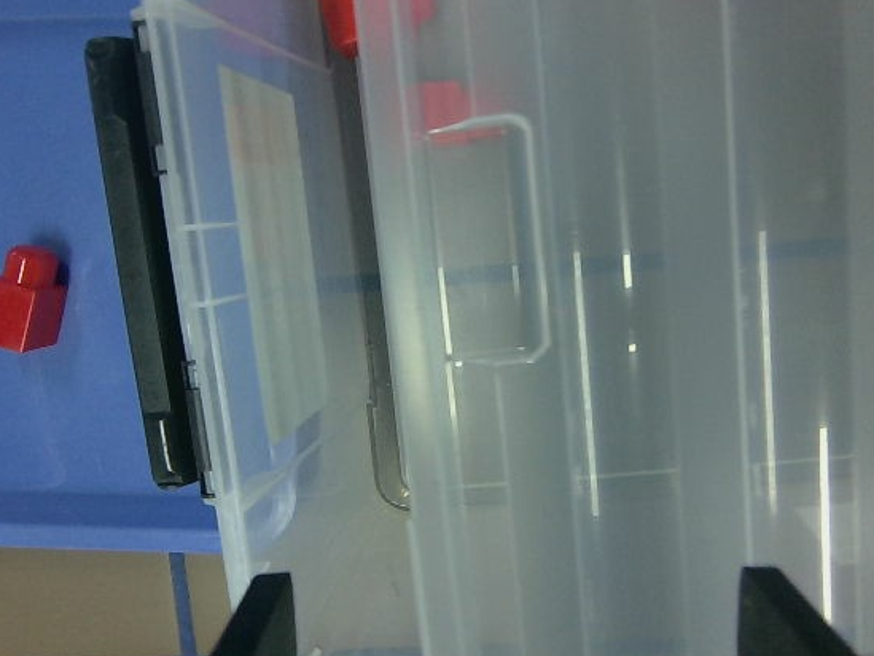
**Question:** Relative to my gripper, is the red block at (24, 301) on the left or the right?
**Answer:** left

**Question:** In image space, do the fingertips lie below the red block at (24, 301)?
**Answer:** yes

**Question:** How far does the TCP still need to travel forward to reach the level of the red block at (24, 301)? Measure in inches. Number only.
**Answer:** 10.4

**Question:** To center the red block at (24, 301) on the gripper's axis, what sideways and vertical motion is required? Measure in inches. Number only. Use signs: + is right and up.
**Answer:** (-10.2, 1.5)

